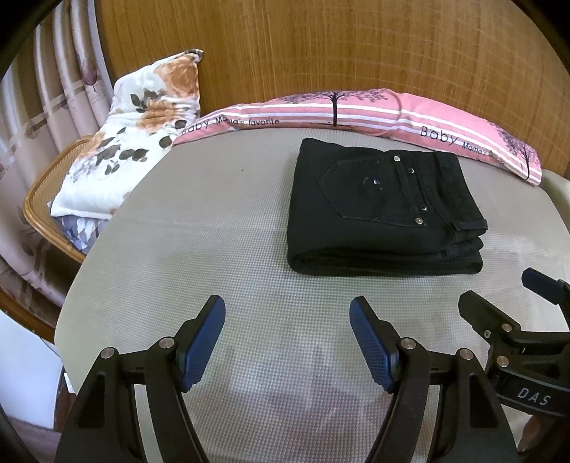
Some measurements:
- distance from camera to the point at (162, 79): 17.8 in.
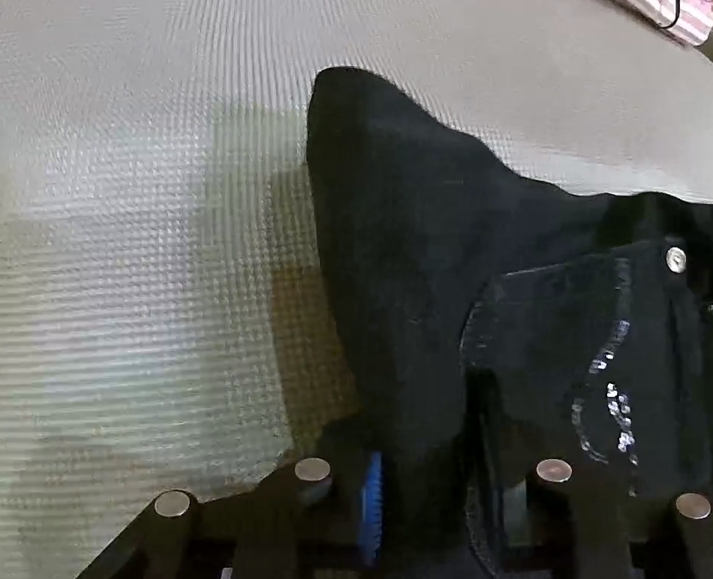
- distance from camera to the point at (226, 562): 2.8 in.
